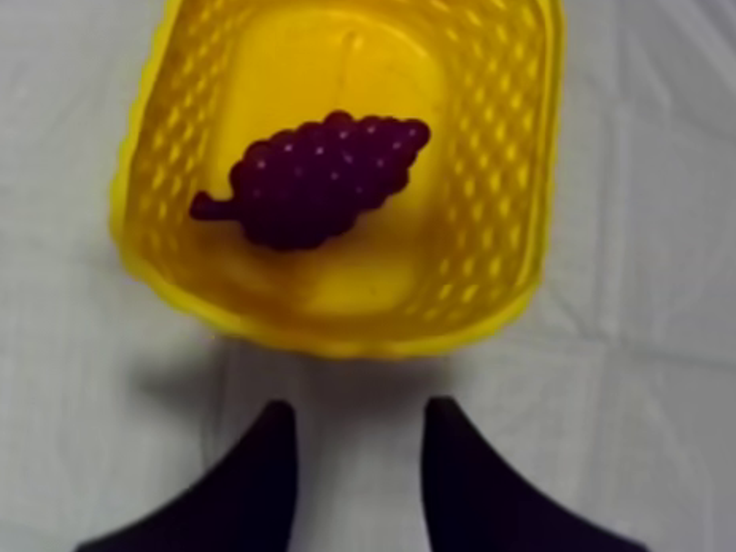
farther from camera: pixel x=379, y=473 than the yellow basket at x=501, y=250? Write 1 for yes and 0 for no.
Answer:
1
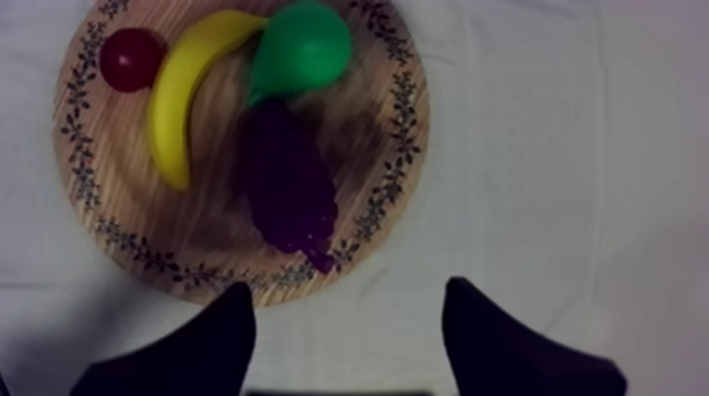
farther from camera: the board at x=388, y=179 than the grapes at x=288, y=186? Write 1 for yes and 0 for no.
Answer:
1
